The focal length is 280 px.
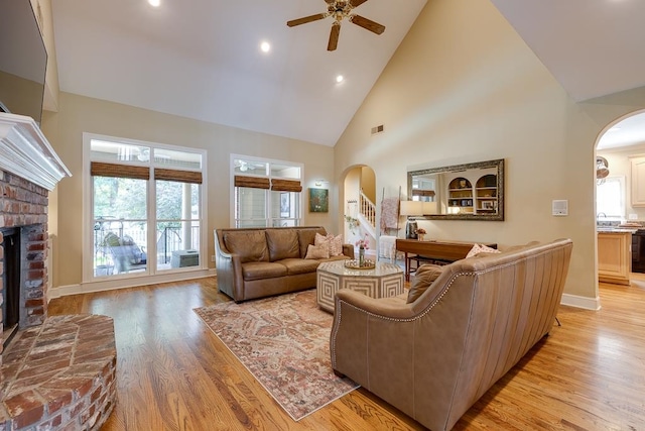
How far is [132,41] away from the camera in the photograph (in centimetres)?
404

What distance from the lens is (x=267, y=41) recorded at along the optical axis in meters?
4.66

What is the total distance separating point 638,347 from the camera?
2555 mm

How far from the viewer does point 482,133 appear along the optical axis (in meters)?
4.54

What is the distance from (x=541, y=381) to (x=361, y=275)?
1.72 metres

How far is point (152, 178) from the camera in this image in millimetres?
4934

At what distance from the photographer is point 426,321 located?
1464 millimetres

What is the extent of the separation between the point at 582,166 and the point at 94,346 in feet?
17.6

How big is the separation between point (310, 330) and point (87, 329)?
1861 mm

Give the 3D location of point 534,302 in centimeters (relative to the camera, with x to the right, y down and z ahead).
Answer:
(153, 63, 204)

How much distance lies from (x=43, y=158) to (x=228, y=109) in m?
3.99

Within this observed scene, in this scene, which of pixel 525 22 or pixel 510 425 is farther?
pixel 525 22

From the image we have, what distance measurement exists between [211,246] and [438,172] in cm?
455

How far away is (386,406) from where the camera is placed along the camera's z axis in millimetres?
1785

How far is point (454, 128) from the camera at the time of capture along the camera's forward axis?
4.91 m

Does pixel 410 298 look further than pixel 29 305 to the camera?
No

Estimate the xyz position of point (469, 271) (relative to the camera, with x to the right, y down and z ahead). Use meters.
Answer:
(0.67, 0.25, 1.30)

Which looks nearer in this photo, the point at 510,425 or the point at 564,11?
the point at 510,425

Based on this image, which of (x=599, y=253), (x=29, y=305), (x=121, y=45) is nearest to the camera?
(x=29, y=305)

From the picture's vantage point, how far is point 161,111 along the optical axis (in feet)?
16.5

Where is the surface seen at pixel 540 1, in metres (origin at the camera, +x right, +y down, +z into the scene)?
(1.81, -1.77, 2.35)

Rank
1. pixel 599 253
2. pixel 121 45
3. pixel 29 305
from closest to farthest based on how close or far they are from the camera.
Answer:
1. pixel 29 305
2. pixel 121 45
3. pixel 599 253

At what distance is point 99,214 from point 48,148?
3329 mm
